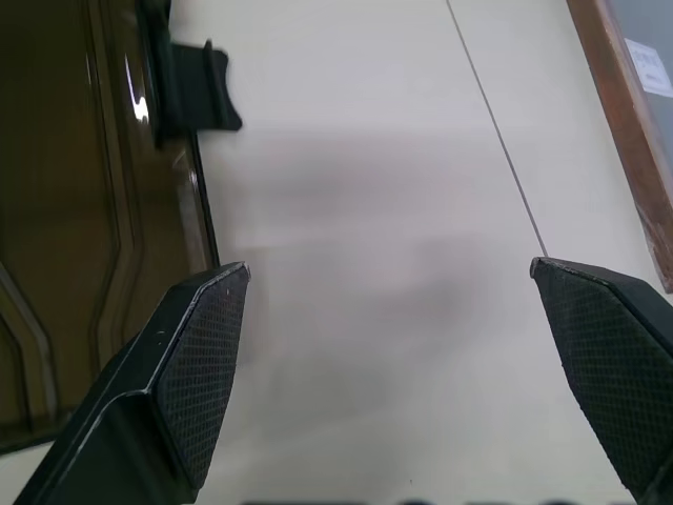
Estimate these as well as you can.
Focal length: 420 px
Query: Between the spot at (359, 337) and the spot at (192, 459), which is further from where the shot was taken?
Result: The spot at (359, 337).
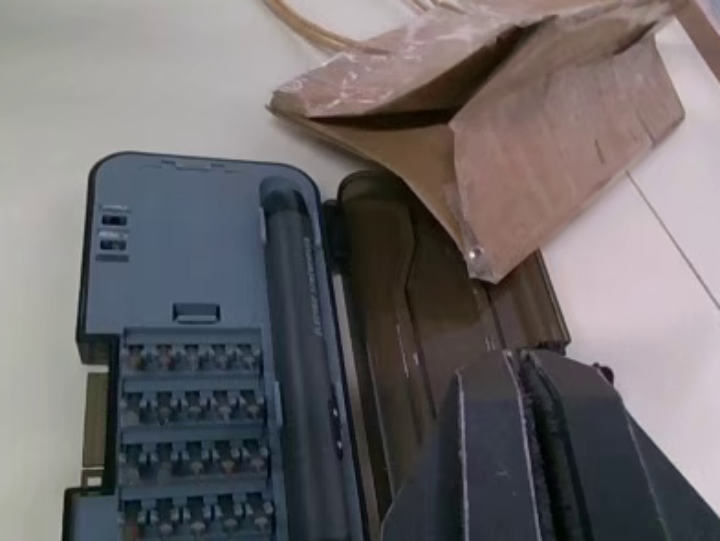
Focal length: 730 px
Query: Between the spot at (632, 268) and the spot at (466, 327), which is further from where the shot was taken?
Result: The spot at (632, 268).
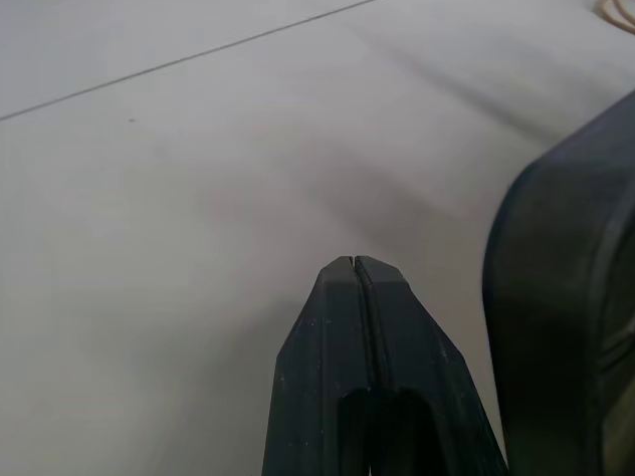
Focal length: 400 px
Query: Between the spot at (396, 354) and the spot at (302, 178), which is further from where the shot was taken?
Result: The spot at (302, 178).
